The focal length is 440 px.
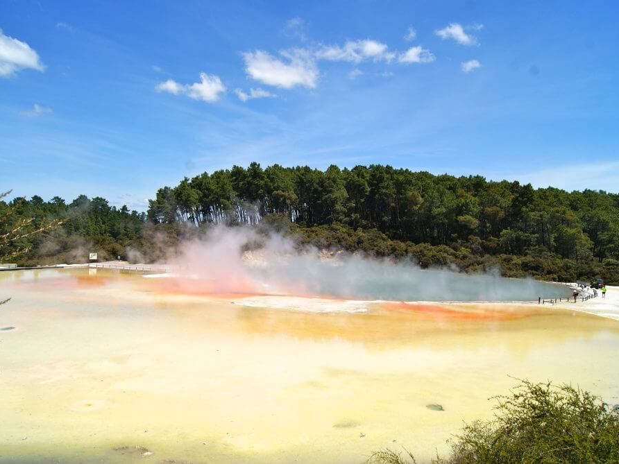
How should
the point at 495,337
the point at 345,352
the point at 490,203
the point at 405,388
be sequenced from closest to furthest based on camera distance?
the point at 405,388, the point at 345,352, the point at 495,337, the point at 490,203

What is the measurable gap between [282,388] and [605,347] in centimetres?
1412

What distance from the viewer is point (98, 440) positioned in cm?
879

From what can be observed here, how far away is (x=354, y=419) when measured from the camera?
9.97 m

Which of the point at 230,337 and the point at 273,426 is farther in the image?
the point at 230,337

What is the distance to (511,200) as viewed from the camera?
175 feet

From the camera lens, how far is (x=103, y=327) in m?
19.4

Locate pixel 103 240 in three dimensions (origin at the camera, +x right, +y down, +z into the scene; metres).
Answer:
(-31.23, 1.26, 65.60)

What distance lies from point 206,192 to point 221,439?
60988 mm

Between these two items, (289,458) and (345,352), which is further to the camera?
(345,352)

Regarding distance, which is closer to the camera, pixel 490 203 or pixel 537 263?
pixel 537 263

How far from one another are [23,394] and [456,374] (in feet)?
39.8

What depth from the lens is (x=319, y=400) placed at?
11.1 meters

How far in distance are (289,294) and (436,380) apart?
66.4ft

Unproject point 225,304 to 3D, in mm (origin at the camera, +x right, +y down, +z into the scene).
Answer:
(-5178, 4509, 26890)

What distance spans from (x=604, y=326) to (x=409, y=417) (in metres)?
18.0

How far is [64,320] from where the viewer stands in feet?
68.2

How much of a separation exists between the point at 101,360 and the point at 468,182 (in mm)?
60216

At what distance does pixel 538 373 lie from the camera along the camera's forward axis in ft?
45.6

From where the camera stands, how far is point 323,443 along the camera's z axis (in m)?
8.87

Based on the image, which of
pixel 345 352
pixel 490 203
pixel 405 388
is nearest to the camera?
pixel 405 388

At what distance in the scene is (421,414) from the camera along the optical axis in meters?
10.3

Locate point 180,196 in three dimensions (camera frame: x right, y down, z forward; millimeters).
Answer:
(-19969, -5488, 67253)
